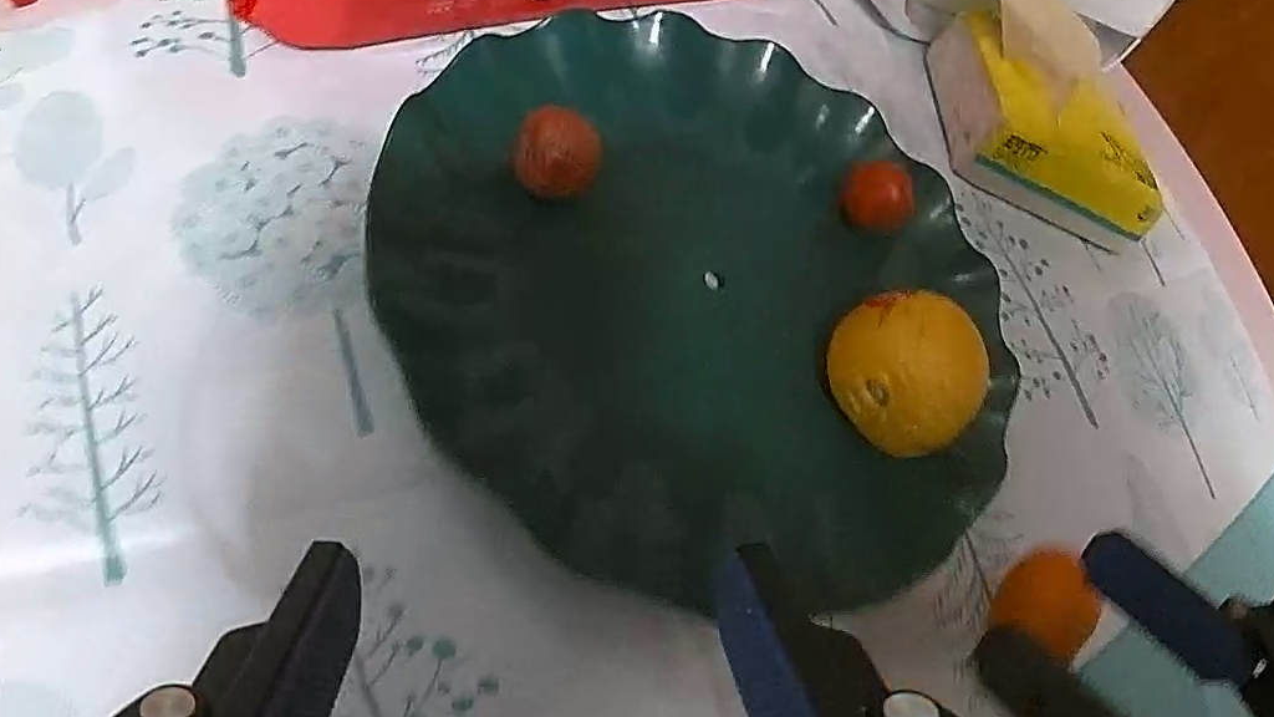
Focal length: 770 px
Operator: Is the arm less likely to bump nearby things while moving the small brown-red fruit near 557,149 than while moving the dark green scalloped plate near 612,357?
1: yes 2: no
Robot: 1
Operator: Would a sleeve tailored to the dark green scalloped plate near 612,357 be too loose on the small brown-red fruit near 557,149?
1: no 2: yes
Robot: 2
